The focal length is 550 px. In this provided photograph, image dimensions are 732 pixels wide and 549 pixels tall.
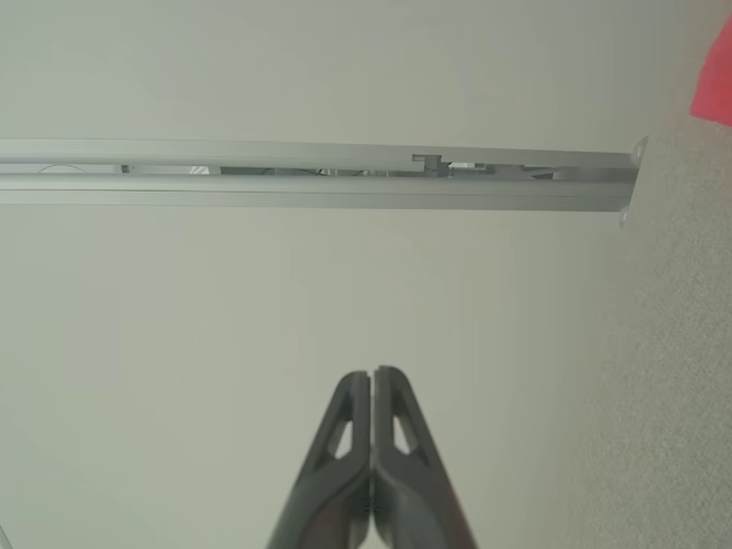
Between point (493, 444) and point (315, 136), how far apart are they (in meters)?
0.541

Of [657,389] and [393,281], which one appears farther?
[393,281]

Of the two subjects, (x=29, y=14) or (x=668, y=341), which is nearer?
(x=668, y=341)

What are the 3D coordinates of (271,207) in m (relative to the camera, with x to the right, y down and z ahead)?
(-0.115, -0.080, 0.675)

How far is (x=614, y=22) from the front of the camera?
0.605 meters

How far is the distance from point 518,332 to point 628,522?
0.456 m

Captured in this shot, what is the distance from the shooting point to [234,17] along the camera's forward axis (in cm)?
62.2

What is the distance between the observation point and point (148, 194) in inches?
26.46

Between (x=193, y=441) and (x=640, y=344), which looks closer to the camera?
(x=640, y=344)

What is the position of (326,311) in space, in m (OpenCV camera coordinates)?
(-0.055, 0.051, 0.735)

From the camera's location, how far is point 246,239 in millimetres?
687

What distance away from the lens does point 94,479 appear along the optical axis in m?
0.877

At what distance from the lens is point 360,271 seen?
28.47 inches

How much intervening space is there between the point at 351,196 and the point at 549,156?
0.800 feet

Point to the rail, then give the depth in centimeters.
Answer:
(147, 176), 66.8 centimeters

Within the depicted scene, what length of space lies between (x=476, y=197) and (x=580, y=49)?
0.631 feet

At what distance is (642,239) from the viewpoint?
1.113 feet

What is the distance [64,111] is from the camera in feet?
2.161
